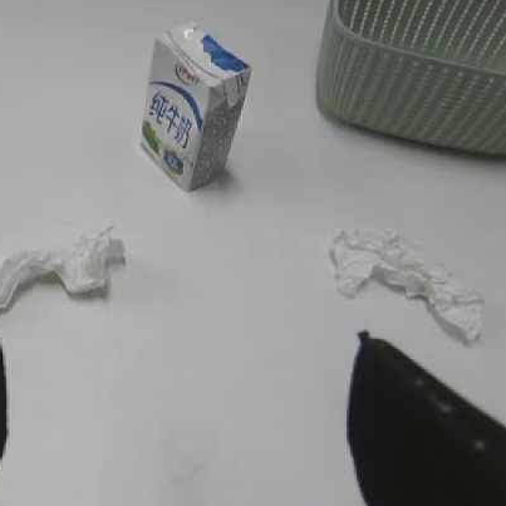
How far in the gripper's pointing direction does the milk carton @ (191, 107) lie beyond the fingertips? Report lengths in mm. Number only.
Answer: 310
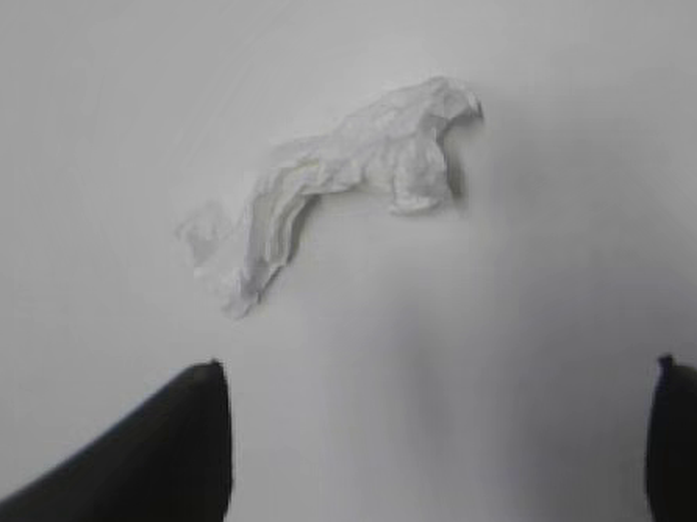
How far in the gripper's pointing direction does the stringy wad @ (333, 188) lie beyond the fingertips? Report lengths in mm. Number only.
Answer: 135
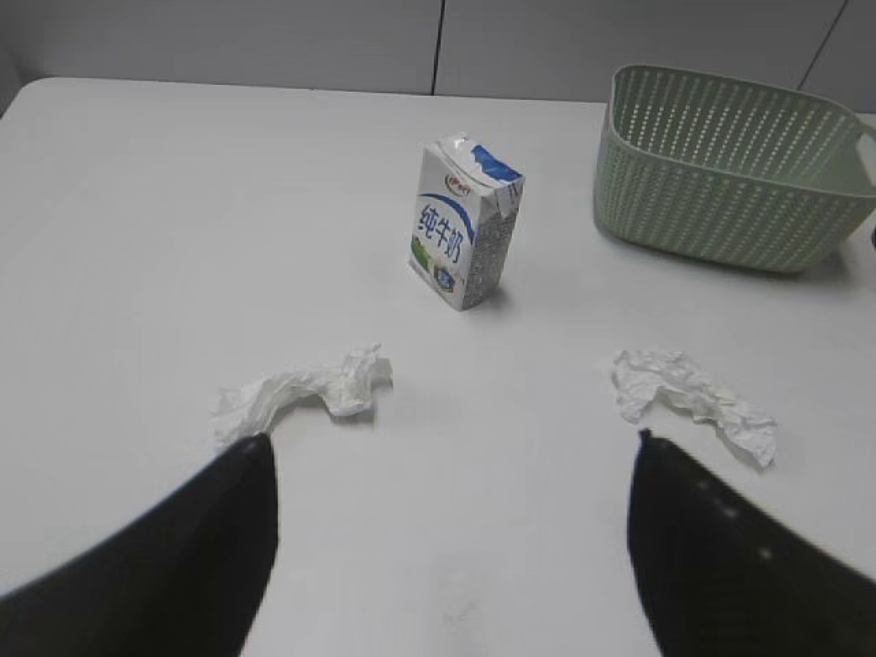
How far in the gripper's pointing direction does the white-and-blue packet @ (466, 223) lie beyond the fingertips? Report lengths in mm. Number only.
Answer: 316
